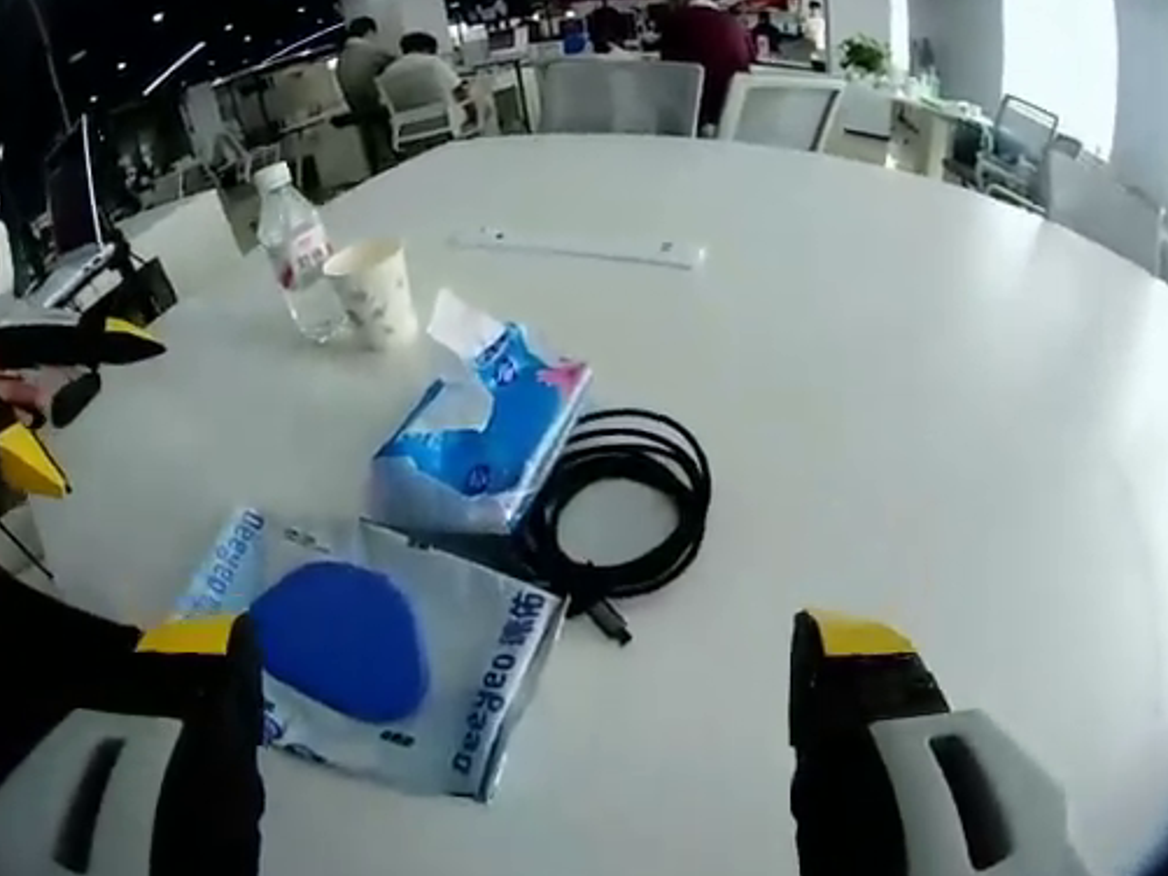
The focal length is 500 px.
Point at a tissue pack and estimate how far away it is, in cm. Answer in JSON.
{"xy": [476, 448], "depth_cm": 25.5}
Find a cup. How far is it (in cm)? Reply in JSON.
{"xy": [367, 273], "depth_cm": 37.8}
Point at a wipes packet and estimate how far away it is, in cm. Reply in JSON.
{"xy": [404, 653], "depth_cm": 21.1}
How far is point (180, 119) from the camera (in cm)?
392.8
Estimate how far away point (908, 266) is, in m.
0.421
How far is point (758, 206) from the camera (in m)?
0.573
